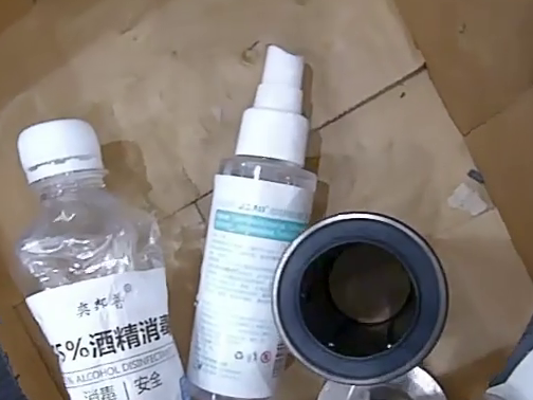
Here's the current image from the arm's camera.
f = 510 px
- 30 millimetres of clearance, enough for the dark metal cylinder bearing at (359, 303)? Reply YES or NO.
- NO.
